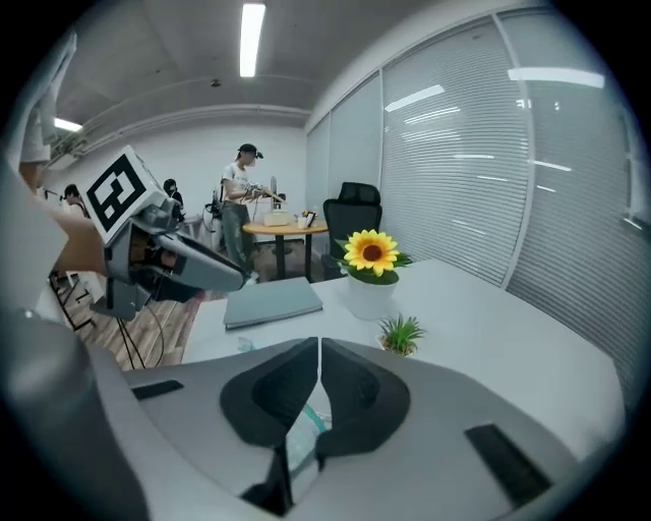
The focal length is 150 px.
the surface at (252, 348)-the surface at (376, 227) closer to camera ... surface at (252, 348)
the surface at (347, 197) vs the surface at (366, 332) nearer ... surface at (366, 332)
lens-to-surface at (434, 192) distance (centimeters) ... 83.4
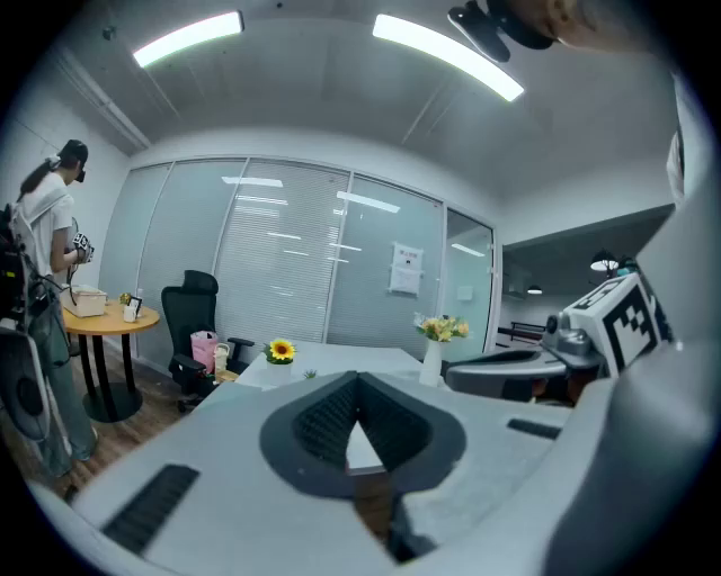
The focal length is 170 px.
the surface at (400, 153)-the surface at (268, 207) closer to camera ... surface at (268, 207)
the surface at (241, 251) vs the surface at (208, 317) nearer ... surface at (208, 317)
lens-to-surface at (388, 282) distance (centimeters) ... 162.7
